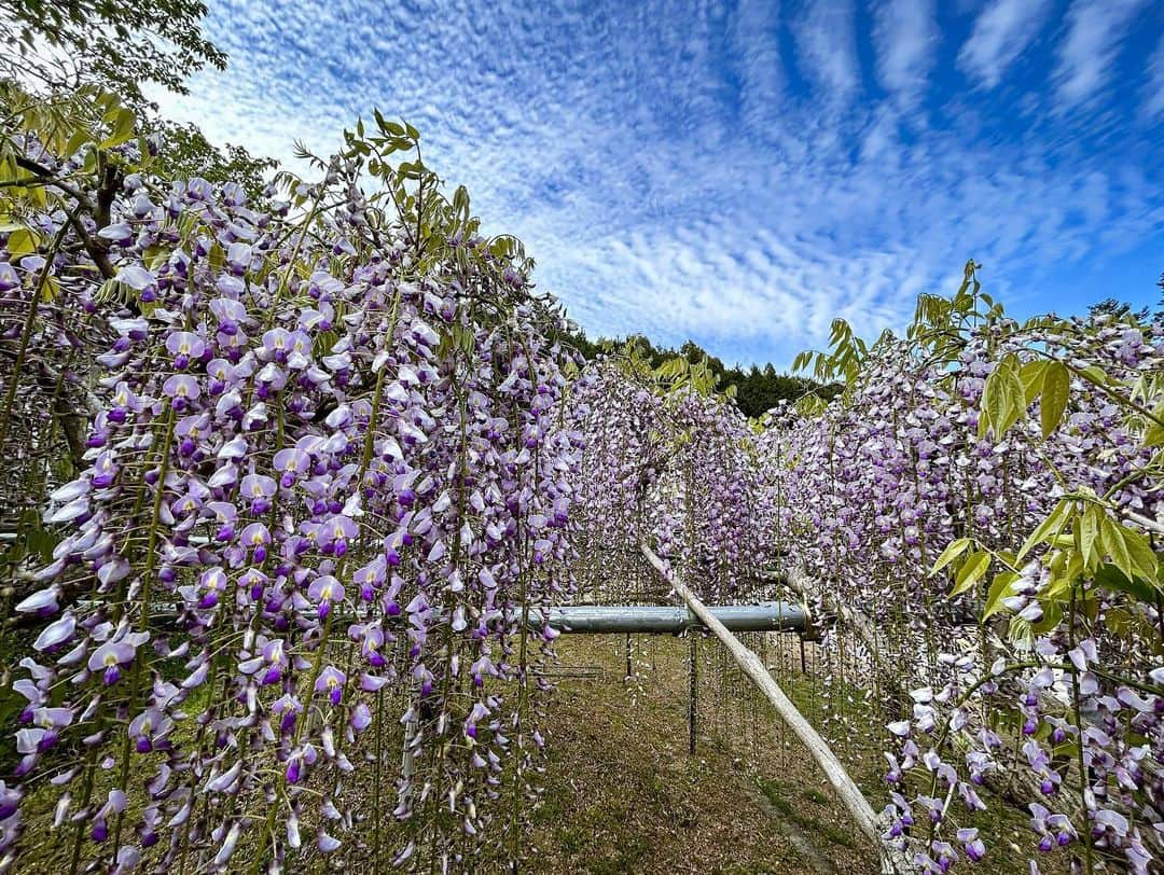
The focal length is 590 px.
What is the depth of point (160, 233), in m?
0.985
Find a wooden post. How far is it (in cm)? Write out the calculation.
Position in the image: (783, 709)
Endpoints: (648, 545), (883, 853)
Size in pixels = √((883 - 648)² + (853 - 545)²) = 387 px
Real size ≈ 85.0 cm
Depth = focal length × real size / size in pixels = 590 × 85.0 / 387 = 129.6 cm
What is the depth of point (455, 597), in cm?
103.4
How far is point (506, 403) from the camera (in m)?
1.139
